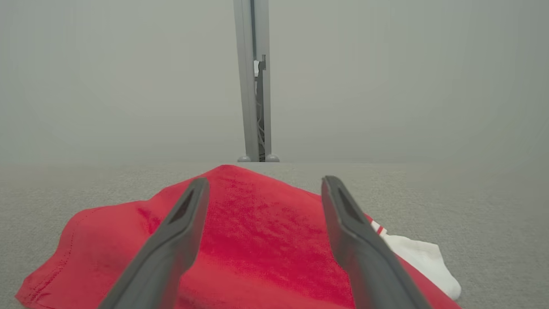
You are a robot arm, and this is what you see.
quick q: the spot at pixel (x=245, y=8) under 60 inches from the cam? yes
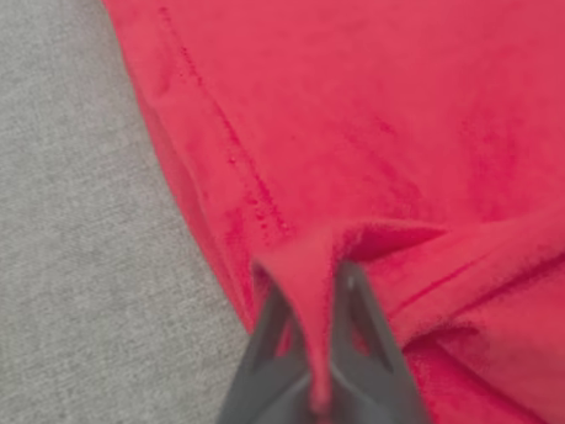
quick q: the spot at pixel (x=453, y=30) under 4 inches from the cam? no
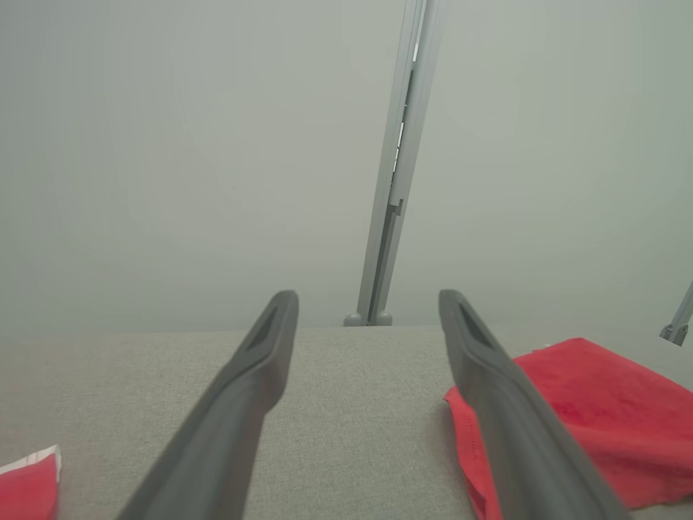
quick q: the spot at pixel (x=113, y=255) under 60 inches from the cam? yes
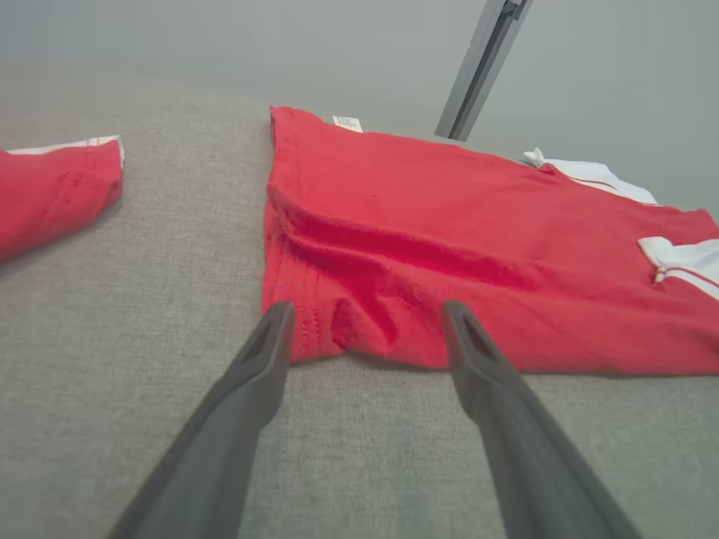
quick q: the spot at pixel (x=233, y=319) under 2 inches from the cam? no
